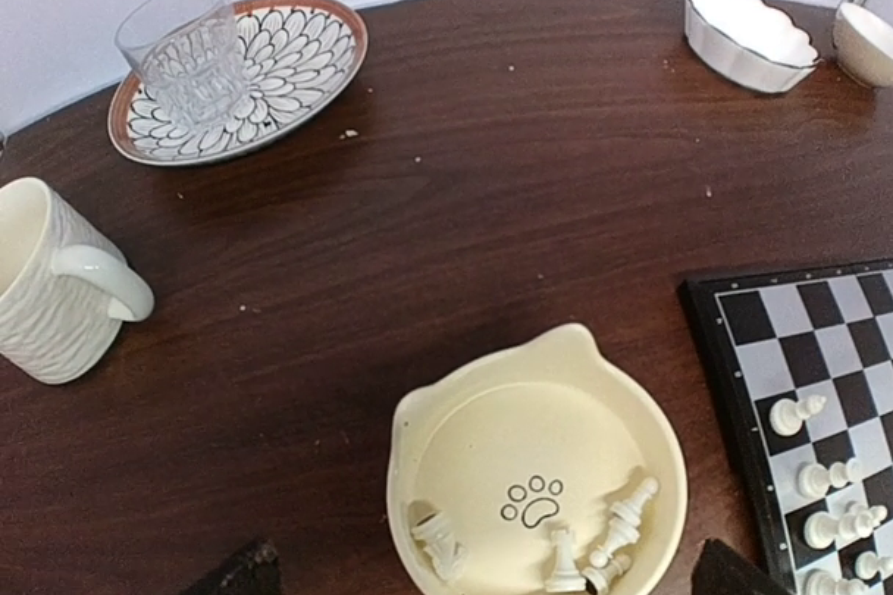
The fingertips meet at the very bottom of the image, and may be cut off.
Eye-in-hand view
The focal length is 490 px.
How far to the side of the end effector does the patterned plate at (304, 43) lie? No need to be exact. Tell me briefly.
Estimate: 0.15m left.
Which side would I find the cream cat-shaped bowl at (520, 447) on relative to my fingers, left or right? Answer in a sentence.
It's right for the cream cat-shaped bowl at (520, 447).
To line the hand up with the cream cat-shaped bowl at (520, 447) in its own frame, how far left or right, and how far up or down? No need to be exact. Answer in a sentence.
You'd move 0.01m right and 0.06m down.
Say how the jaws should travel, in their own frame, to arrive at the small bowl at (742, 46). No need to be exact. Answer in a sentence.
Go 0.21m right, 0.16m up and 0.34m forward.
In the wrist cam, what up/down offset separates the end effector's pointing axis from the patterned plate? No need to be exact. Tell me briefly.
A correction of 0.15m up.
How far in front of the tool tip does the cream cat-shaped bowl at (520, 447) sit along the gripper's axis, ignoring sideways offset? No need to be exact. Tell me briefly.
0.12m from the fingertips.
